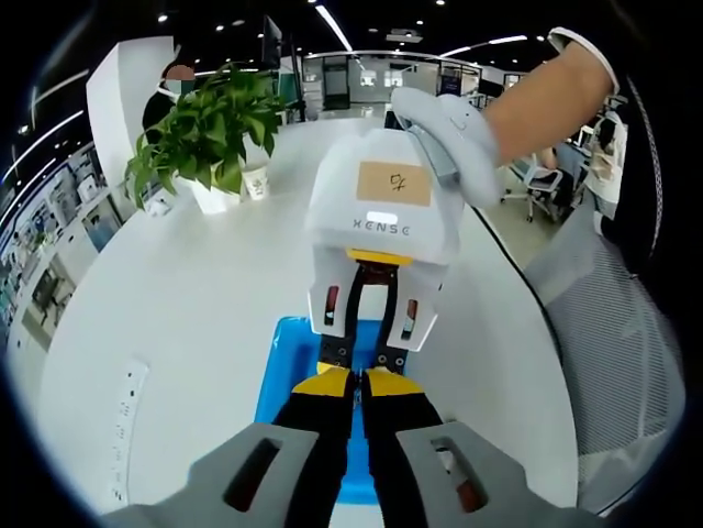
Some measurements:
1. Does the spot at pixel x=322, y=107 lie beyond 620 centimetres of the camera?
No
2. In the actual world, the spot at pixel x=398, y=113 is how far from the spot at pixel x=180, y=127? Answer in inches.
~17.7 inches
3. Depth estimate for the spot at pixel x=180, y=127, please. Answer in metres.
~0.286 metres
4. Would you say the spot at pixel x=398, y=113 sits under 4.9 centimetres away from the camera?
No
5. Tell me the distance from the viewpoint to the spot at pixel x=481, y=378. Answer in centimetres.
~21.0 centimetres
